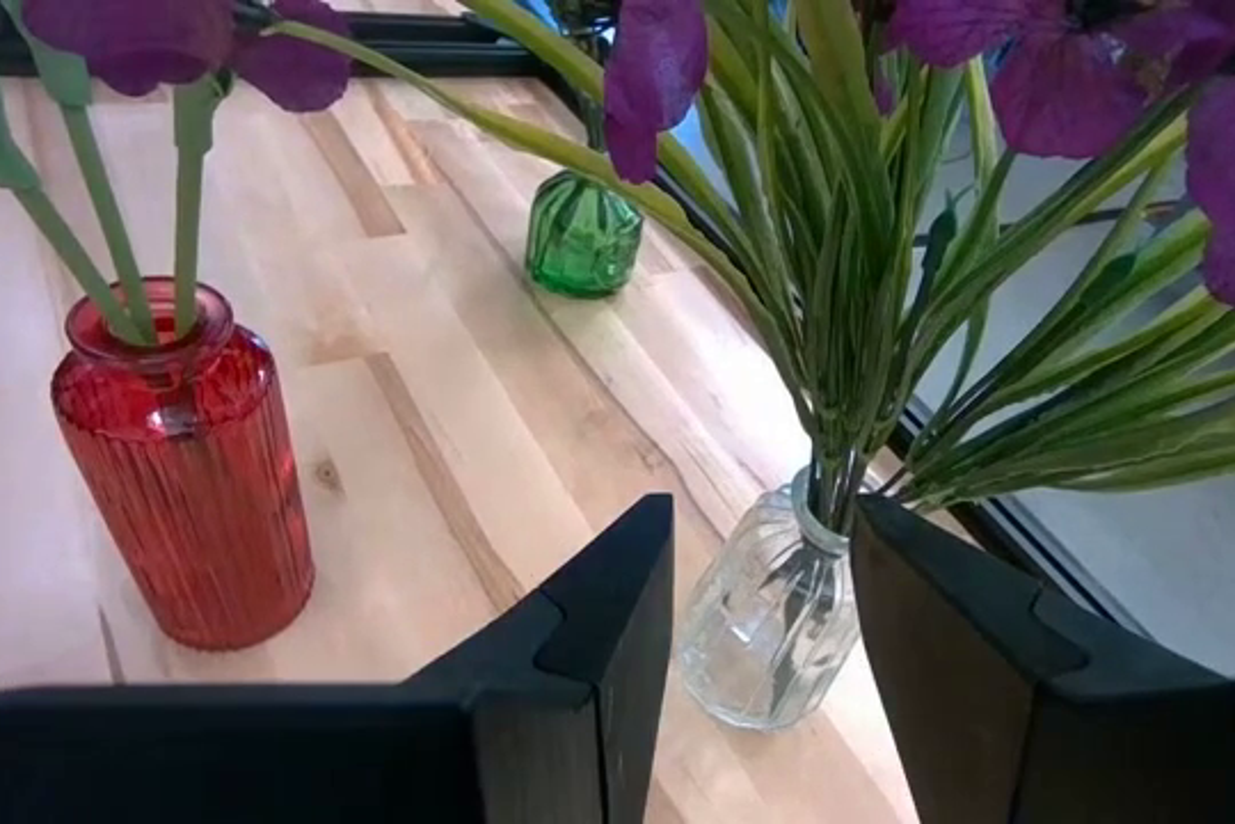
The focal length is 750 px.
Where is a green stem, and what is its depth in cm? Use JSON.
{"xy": [35, 202], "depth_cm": 15.3}
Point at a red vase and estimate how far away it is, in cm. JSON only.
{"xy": [172, 415], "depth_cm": 19.8}
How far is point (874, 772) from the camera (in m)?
0.294
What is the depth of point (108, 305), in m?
0.179
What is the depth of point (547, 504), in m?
0.342
